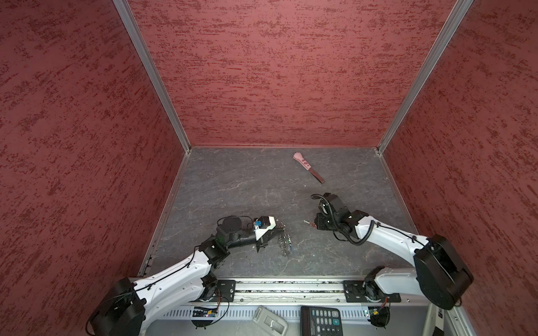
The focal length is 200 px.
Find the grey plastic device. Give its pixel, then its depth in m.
(274, 323), 0.683 m
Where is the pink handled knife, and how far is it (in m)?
(297, 156), 1.153 m
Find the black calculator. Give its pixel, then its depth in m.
(314, 321), 0.676 m
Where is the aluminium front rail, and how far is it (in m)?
(249, 291), 0.764 m
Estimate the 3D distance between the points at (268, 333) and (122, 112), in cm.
91.4
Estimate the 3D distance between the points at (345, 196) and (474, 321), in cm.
59.5
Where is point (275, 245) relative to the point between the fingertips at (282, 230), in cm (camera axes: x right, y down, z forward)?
-2.8, 10.9, 14.4
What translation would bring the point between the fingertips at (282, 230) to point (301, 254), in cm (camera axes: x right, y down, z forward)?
8.0, 13.9, 11.8
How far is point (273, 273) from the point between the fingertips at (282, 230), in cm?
21.2
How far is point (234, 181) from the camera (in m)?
1.08
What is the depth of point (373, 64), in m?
0.89
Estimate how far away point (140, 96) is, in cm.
85.1
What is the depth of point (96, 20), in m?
0.64
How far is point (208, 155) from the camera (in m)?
1.21
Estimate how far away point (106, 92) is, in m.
0.68
